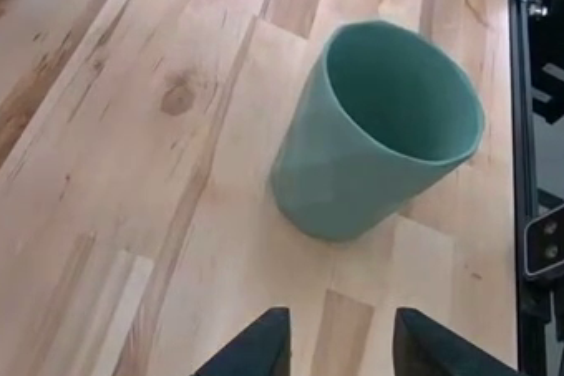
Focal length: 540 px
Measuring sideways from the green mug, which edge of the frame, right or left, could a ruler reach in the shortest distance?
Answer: right
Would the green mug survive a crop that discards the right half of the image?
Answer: no
